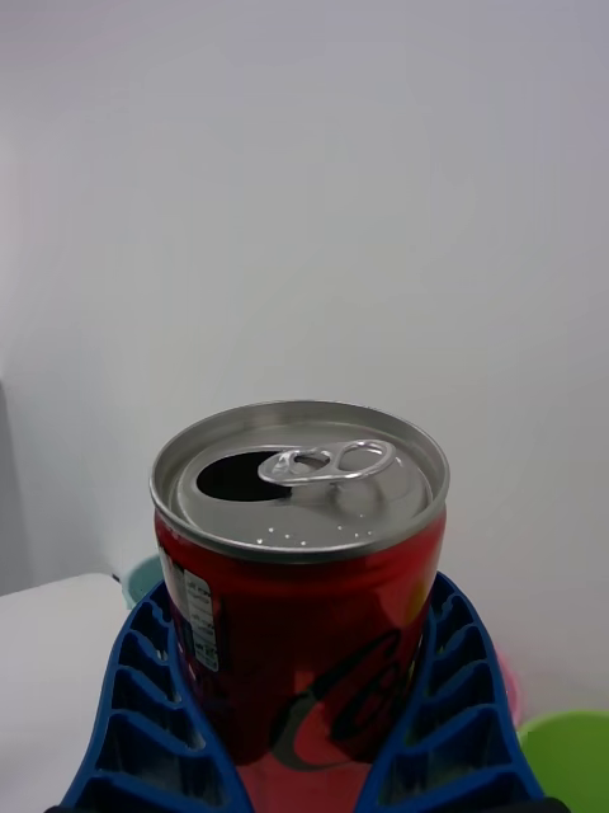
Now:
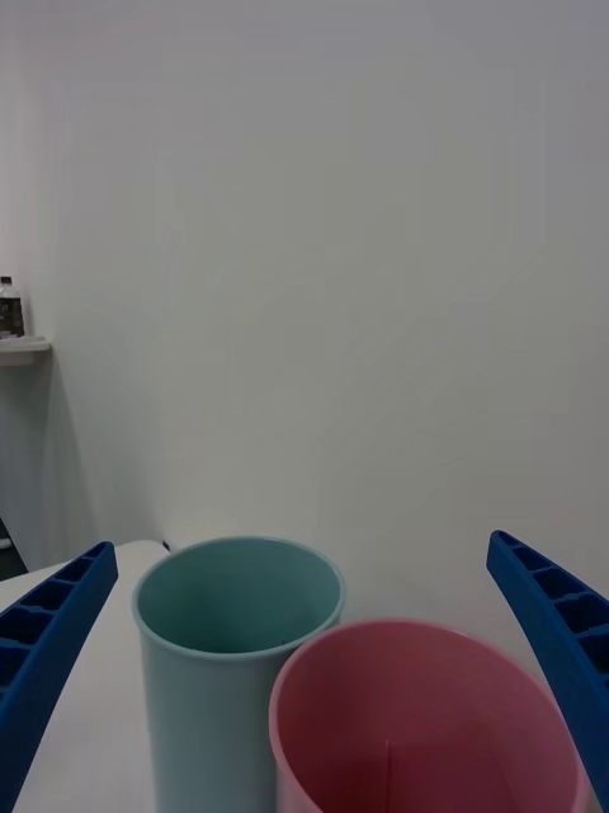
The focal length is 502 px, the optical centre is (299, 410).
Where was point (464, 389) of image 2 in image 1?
[418, 413]
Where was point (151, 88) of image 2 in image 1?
[138, 150]
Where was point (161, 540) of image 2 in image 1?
[110, 572]
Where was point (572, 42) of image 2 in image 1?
[497, 154]
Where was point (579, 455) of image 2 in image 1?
[510, 463]
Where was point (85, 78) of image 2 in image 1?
[70, 135]
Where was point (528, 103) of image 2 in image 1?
[467, 192]
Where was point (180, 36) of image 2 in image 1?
[172, 111]
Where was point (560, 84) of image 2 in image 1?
[490, 181]
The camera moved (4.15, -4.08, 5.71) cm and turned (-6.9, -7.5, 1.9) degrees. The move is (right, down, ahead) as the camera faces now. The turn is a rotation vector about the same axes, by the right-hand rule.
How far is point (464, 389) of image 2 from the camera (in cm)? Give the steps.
Same point in image 1: (418, 413)
Lens distortion: small
Without the rotation = (418, 413) rotated by (6.9, 7.5, -1.9) degrees = (490, 346)
Shift in y = 346 − 389 = -43 px
Pixels from centre = 346 − 410 = -64 px
Depth = (focal length × move down − pixels from centre × move ahead) ÷ shift = (502 × (-4.08) − (-64) × 5.71) ÷ (-43) = (-2048.16 − (-365.44)) ÷ (-43) = -1682.72 ÷ (-43) = 39.1 cm
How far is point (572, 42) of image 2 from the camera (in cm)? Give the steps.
Same point in image 1: (497, 154)
Lens distortion: small
Without the rotation = (497, 154) rotated by (6.9, 7.5, -1.9) degrees = (586, 43)
Shift in x = 586 − 572 = 14 px
Pixels from centre = 586 − 299 = 287 px
Depth = (focal length × move right − pixels from centre × move ahead) ÷ shift = (502 × 4.15 − 287 × 5.71) ÷ 14 = (2083.3 − 1638.77) ÷ 14 = 444.53 ÷ 14 = 31.8 cm
